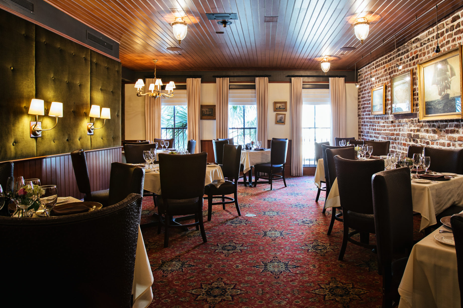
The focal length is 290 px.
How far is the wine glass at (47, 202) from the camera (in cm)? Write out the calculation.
Opposite edges: (47, 185), (47, 216)
True size ≈ 17.6 cm
Size in pixels = 216 - 185 = 31 px
Distance from the camera = focal length · true size / size in pixels = 290 · 17.6 / 31 = 164.6 cm
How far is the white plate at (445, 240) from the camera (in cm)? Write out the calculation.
Opposite edges: (434, 236), (454, 240)
True size ≈ 9.4 cm
Size in pixels = √((454 - 434)² + (240 - 236)²) = 20 px
Distance from the camera = focal length · true size / size in pixels = 290 · 9.4 / 20 = 136.3 cm
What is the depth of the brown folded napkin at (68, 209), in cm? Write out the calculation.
Opposite edges: (50, 213), (89, 207)
True size ≈ 24.4 cm
Size in pixels = √((89 - 50)² + (213 - 207)²) = 39 px
Distance from the camera = focal length · true size / size in pixels = 290 · 24.4 / 39 = 181.4 cm
